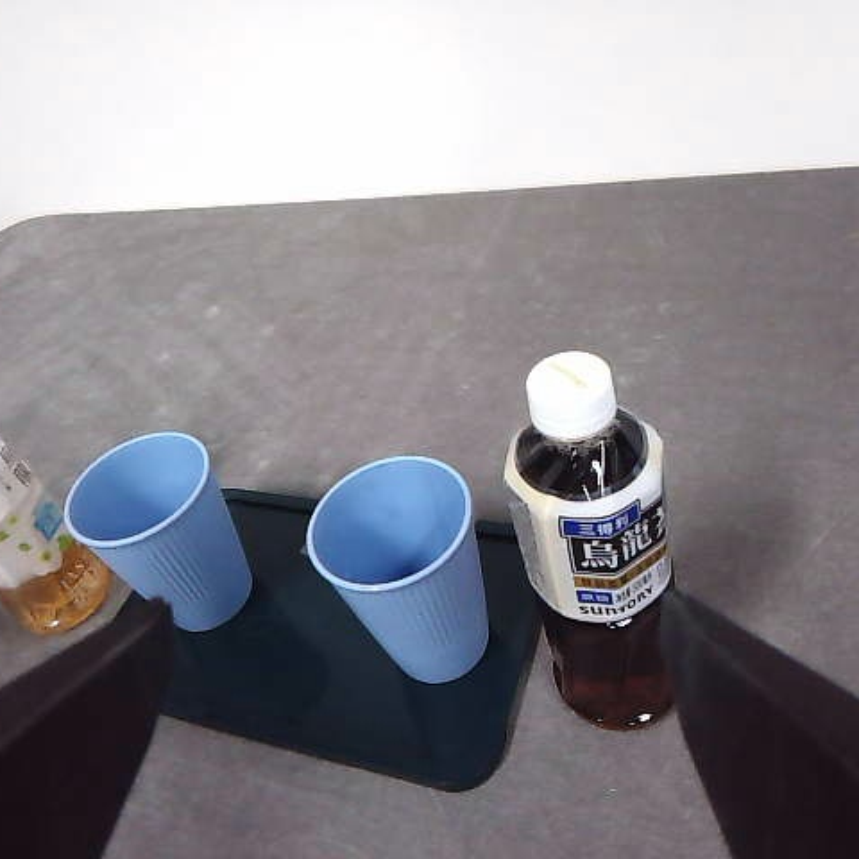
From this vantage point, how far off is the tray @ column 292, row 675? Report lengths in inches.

about 18.1 inches

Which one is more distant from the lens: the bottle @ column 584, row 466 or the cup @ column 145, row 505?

the cup

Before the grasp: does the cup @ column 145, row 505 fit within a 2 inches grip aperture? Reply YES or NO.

NO

